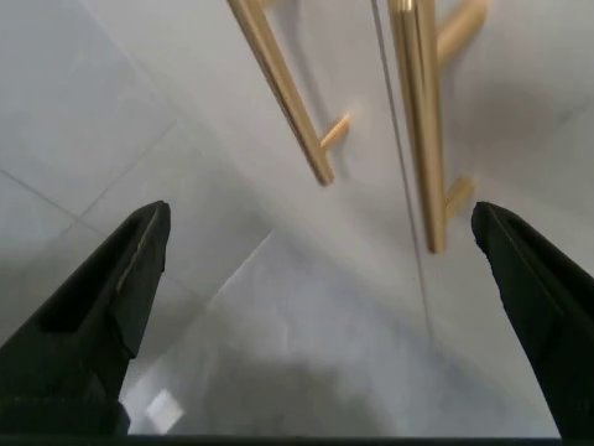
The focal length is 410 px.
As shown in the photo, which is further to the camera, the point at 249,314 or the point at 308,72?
the point at 249,314

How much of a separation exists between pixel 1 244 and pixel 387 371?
2.098ft

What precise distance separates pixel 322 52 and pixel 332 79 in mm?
19

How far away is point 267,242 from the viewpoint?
90.2cm

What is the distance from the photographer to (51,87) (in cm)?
46.7

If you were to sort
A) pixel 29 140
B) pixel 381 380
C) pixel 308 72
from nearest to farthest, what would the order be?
pixel 308 72, pixel 29 140, pixel 381 380

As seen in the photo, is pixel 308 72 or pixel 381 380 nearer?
pixel 308 72

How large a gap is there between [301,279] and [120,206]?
419 millimetres

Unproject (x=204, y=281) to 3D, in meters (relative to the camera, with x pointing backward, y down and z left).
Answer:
(-0.833, 0.121, 0.190)

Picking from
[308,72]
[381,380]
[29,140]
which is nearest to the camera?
[308,72]

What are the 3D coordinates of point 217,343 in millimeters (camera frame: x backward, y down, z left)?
(-900, 270, 178)

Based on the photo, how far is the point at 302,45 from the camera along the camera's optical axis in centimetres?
21.7

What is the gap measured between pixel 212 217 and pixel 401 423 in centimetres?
49.1

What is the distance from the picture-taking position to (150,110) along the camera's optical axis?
0.562 meters

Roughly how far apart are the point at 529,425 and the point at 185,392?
0.661 m

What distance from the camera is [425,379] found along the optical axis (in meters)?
0.705

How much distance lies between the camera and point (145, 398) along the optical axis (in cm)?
86.4

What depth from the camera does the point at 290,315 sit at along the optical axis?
33.80 inches

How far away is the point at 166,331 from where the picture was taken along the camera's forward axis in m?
0.836

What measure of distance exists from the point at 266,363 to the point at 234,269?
208 mm

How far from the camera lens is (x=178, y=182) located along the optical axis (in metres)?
0.661

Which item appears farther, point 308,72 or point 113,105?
point 113,105

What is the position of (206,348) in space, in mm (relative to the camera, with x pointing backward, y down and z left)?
(-904, 282, 204)
